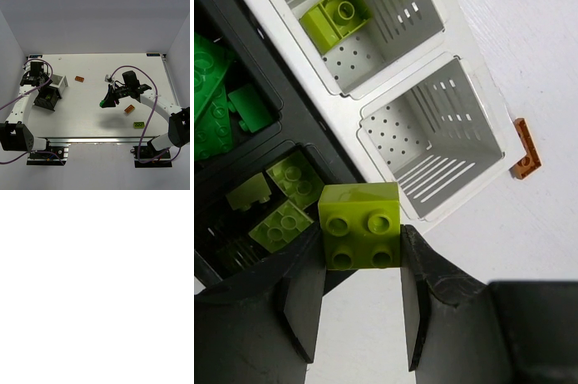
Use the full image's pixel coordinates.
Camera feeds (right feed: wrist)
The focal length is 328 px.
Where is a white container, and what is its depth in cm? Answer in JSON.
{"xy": [398, 82], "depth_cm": 19.1}
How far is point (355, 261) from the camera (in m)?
0.142
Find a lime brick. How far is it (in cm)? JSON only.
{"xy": [358, 225], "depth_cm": 13.5}
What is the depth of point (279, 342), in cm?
7.9
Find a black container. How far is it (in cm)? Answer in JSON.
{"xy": [295, 101], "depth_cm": 17.6}
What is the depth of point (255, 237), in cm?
26.2
